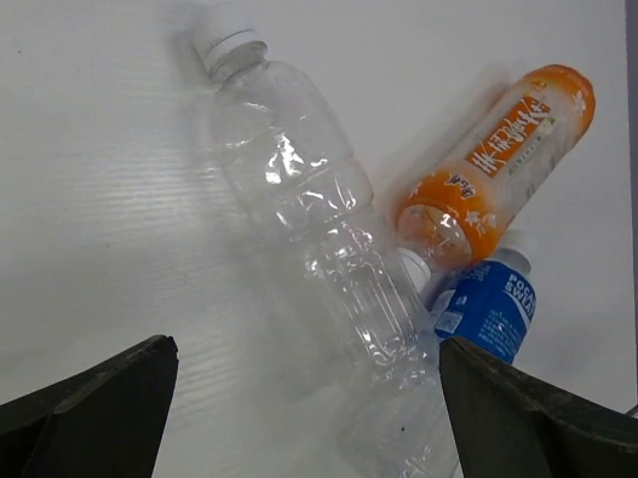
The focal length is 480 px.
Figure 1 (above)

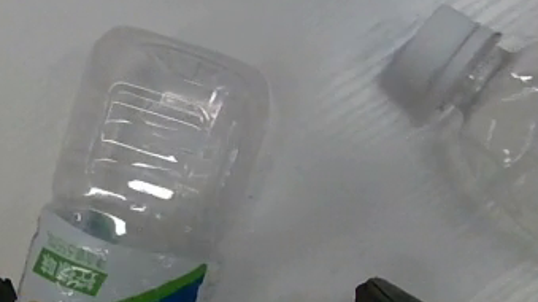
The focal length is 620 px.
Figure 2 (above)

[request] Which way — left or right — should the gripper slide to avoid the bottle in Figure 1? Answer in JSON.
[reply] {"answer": "left"}
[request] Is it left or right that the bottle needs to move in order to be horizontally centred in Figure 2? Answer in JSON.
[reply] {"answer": "right"}
